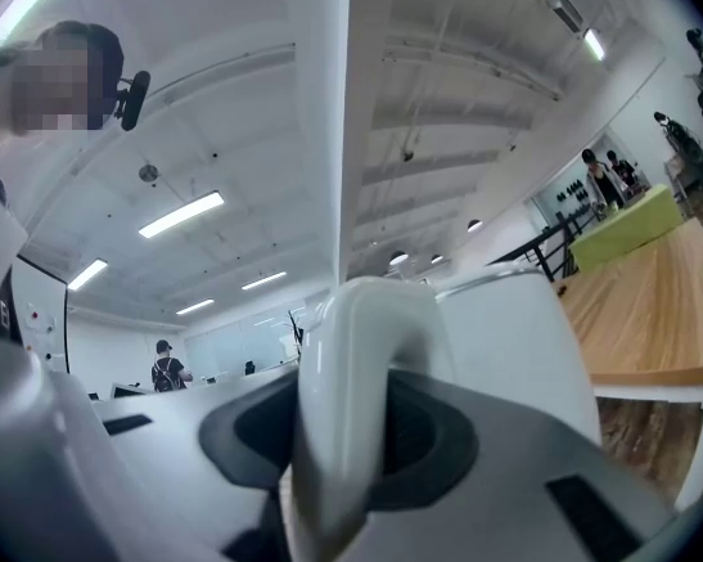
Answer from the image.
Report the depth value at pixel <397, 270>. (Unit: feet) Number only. 26
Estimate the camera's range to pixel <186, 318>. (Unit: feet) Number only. 18
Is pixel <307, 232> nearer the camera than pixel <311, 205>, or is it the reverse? pixel <311, 205>
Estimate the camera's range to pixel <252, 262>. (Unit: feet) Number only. 17
